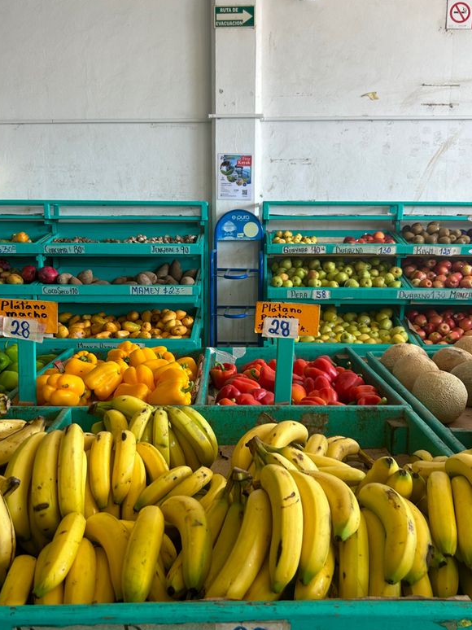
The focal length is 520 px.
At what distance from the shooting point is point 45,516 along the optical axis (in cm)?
133

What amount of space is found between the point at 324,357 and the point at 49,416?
1548mm

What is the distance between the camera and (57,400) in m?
2.25

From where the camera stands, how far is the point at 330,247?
4.90 meters

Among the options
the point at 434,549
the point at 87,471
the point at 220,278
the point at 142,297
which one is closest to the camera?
the point at 434,549

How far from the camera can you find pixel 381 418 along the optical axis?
84.0 inches

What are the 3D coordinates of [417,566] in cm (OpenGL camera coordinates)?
(40, -56, -119)

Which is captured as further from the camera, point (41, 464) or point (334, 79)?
point (334, 79)

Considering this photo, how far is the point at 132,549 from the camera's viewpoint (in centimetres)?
118

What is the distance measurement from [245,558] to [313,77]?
518 cm

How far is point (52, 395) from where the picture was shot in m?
2.26

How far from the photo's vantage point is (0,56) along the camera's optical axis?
531 centimetres

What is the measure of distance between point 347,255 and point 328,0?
2581mm

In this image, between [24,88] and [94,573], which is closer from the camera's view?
[94,573]

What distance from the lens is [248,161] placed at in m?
5.35

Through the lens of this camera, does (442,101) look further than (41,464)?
Yes

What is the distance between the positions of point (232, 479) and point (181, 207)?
4.58 metres

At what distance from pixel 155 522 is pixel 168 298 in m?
3.51

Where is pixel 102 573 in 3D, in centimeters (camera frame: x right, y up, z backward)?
(-32, -61, -125)

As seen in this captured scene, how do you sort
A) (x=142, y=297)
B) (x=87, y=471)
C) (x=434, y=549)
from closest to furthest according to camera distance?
(x=434, y=549) < (x=87, y=471) < (x=142, y=297)

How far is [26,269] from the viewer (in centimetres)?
490

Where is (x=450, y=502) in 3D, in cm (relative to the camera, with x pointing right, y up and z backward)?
(51, -45, -128)

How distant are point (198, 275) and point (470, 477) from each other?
4.05 m
